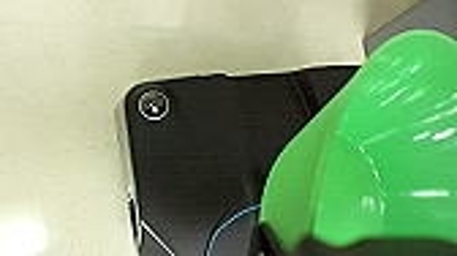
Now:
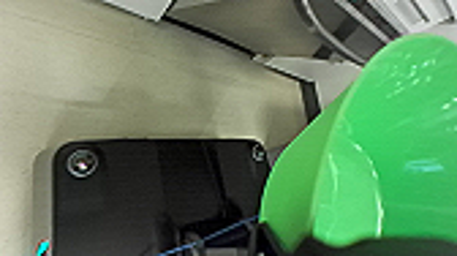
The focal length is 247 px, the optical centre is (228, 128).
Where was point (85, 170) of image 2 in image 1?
[157, 112]
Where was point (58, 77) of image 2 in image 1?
[132, 26]
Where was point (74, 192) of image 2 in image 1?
[149, 136]
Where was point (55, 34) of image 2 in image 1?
out of view
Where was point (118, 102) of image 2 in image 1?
[192, 45]
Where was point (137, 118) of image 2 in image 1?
[214, 61]
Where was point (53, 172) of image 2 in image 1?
[125, 116]
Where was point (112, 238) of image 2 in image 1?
[194, 186]
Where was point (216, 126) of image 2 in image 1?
[306, 62]
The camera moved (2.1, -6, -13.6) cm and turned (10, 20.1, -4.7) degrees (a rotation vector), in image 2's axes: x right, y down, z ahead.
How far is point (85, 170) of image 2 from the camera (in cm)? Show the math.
In image 1: (157, 112)
Lens distortion: small
Without the rotation = (157, 112) rotated by (-10, -20.1, 4.7) degrees = (47, 146)
Parallax in x = 47 - 85 = -38 px
Pixels from centre = 47 - 228 = -181 px
Depth = (focal length * move right - pixels from centre * move ahead) / parallax = (247 * 2.1 - (-181) * (-13.6)) / (-38) = (518.7 - 2461.6) / (-38) = -1942.9 / (-38) = 51.1 cm
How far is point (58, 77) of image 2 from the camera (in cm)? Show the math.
In image 1: (132, 26)
Lens distortion: small
Without the rotation = (132, 26) rotated by (-10, -20.1, 4.7) degrees = (32, 45)
Parallax in y = 45 - 77 = -32 px
Pixels from centre = 45 - 128 = -83 px
Depth = (focal length * move down - pixels from centre * move ahead) / parallax = (247 * (-6) - (-83) * (-13.6)) / (-32) = (-1482 - 1128.8) / (-32) = -2610.8 / (-32) = 81.6 cm
